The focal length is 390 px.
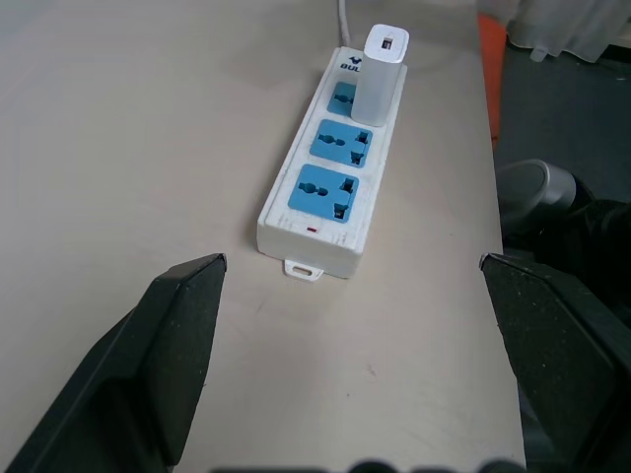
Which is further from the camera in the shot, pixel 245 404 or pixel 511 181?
pixel 511 181

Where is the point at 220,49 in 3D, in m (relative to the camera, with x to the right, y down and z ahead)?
(-0.079, -0.156, 0.319)

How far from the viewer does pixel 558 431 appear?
0.232ft

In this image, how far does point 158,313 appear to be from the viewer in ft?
0.226

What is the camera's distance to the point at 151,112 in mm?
272

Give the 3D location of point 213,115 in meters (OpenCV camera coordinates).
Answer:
(-0.073, -0.088, 0.279)

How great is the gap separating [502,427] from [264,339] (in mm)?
122

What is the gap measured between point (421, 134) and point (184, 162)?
172 millimetres

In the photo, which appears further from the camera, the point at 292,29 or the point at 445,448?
the point at 292,29

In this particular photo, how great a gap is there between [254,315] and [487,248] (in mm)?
148

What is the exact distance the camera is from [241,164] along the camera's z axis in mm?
258

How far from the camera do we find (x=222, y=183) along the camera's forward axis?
0.811 feet

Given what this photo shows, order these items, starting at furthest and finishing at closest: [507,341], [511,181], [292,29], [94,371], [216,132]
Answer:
[511,181]
[292,29]
[216,132]
[507,341]
[94,371]

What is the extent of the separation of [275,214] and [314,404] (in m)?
0.094

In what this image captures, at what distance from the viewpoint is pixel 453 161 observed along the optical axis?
0.922ft

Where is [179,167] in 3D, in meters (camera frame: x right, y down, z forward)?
(-0.087, -0.046, 0.250)

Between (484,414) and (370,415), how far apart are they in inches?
2.22

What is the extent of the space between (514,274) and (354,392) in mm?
121

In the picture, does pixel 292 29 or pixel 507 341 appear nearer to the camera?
pixel 507 341

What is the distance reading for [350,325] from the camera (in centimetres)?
20.5

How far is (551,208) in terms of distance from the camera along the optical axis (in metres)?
0.410

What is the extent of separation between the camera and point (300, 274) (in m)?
0.218

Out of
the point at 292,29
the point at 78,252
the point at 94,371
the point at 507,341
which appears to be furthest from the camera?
the point at 292,29
